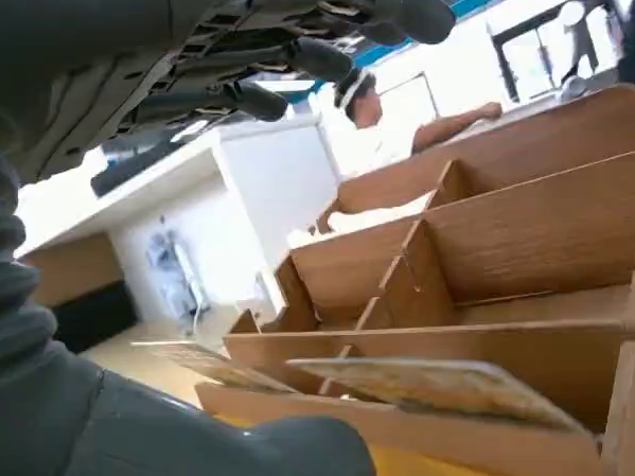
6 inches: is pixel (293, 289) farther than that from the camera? yes
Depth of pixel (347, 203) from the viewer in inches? roughly 13.0 inches
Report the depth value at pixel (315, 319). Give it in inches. roughly 12.2 inches
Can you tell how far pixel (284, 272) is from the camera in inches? roughly 11.9 inches
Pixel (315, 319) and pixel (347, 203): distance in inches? roughly 3.4 inches
